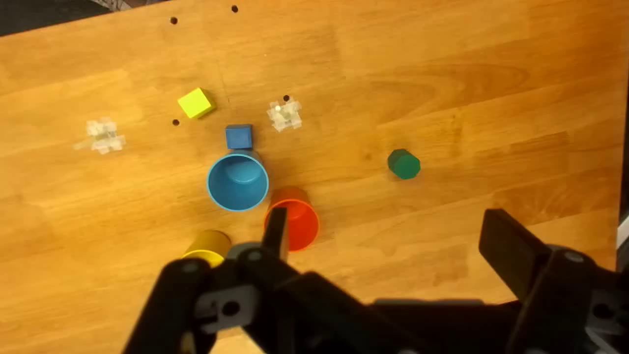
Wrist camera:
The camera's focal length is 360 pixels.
What's the depth to the spot at pixel 74,253 (centimeters)? Roughly is fine.
Answer:
about 55 centimetres
What's the depth to the spot at pixel 264,191 (centimeters)? Roughly is fine.
Answer:
about 47 centimetres
What's the depth to the spot at pixel 258,141 (centimeters)? Roughly is fine.
Answer:
about 53 centimetres
